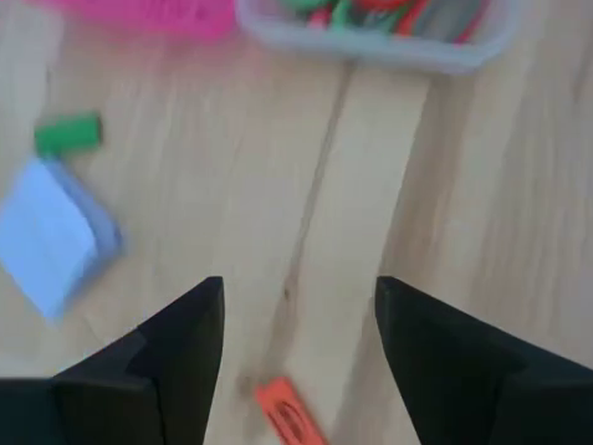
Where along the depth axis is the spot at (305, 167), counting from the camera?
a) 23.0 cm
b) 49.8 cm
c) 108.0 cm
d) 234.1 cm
a
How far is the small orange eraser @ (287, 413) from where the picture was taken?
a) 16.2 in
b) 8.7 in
b
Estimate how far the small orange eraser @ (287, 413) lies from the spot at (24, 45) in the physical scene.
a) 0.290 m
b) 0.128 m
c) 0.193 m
a
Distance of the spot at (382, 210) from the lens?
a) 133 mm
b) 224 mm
b
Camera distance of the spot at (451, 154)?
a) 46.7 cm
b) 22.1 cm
b
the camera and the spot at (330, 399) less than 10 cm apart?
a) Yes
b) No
b
